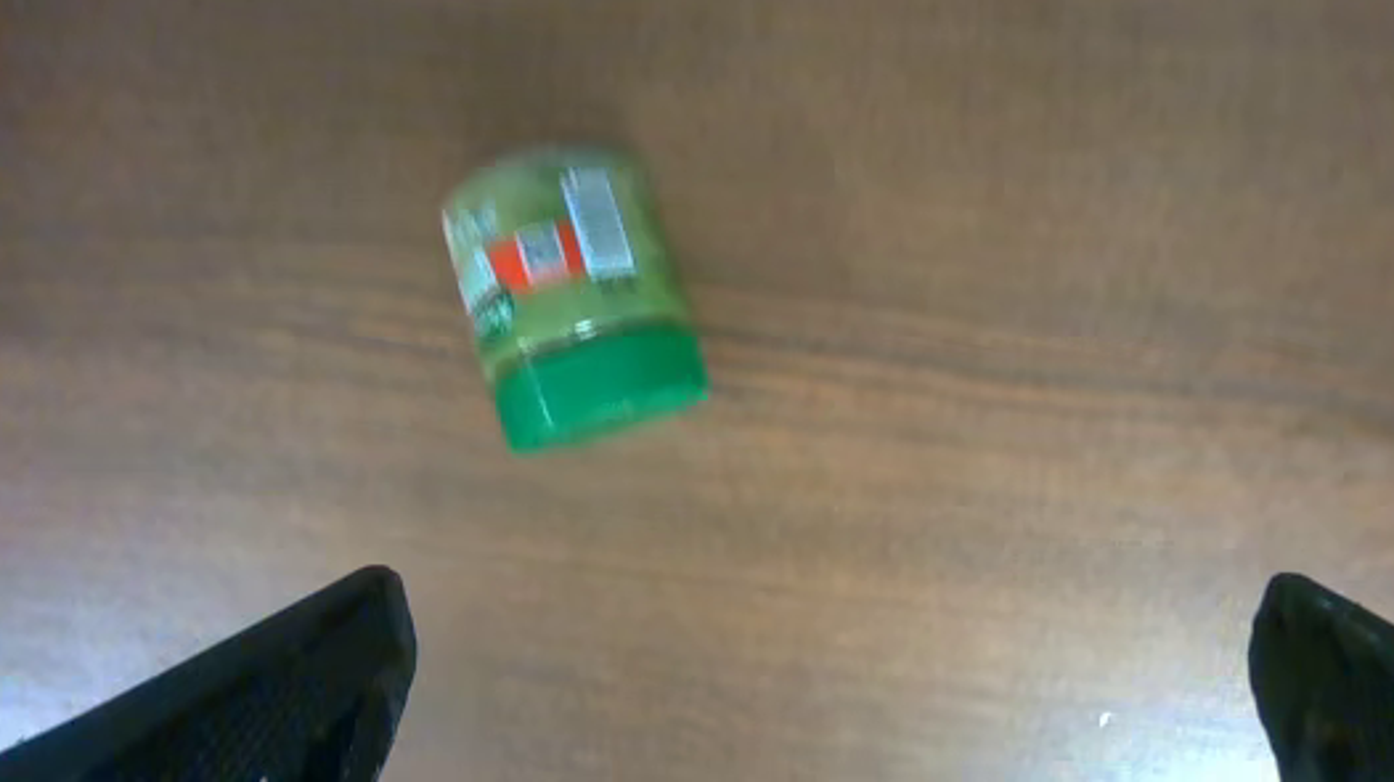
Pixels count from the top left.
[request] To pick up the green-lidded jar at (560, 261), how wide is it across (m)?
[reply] The green-lidded jar at (560, 261): about 0.061 m.
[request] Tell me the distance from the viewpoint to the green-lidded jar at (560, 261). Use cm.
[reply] I'd estimate 25.5 cm.
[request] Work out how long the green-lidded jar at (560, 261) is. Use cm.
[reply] It measures roughly 8.8 cm.
